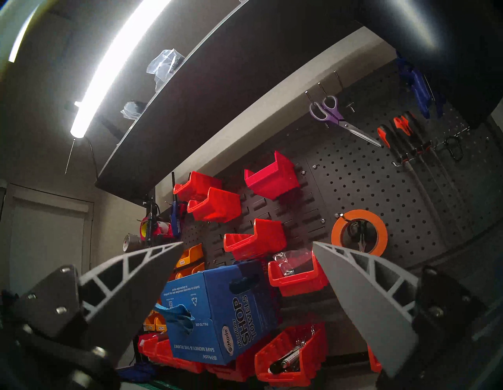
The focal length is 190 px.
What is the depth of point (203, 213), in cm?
57.6
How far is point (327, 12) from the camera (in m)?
0.462
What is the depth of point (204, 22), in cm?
125.0
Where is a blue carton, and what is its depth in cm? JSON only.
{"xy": [228, 299], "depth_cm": 38.1}
